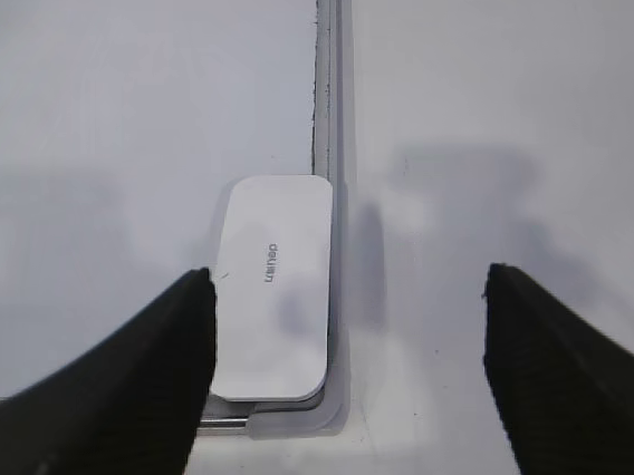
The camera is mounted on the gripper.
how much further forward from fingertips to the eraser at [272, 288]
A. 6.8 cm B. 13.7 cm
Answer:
B
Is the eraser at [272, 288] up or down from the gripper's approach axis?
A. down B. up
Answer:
A
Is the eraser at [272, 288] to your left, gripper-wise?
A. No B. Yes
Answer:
B
